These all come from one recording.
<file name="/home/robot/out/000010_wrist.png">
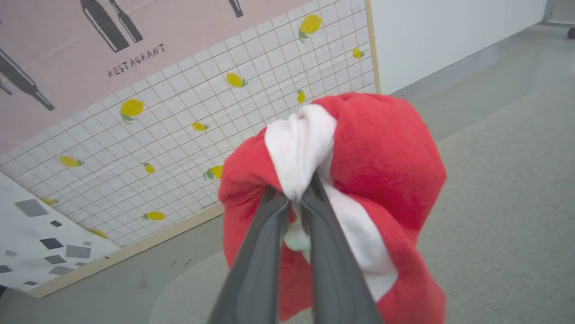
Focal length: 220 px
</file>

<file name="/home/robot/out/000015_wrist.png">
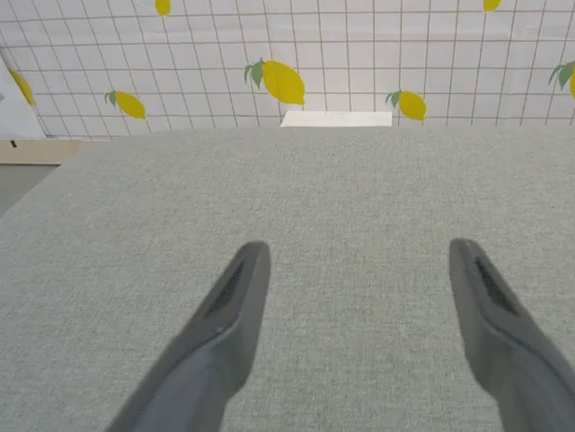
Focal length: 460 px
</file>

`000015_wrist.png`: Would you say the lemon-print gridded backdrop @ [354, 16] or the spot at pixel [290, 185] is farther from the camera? The lemon-print gridded backdrop @ [354, 16] lies farther out.
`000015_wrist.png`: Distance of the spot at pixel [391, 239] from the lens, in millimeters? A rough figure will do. 270 mm from the camera.
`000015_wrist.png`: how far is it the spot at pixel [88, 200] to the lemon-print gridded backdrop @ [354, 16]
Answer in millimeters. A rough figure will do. Estimated: 624 mm.
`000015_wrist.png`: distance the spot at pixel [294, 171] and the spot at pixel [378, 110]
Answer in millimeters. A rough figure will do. roughly 612 mm
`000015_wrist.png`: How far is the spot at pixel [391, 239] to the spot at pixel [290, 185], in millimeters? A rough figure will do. That's roughly 95 mm.
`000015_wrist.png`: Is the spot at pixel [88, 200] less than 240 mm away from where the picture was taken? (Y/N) N
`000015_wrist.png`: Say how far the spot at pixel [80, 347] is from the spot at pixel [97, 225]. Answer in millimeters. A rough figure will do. It comes to 110 mm.
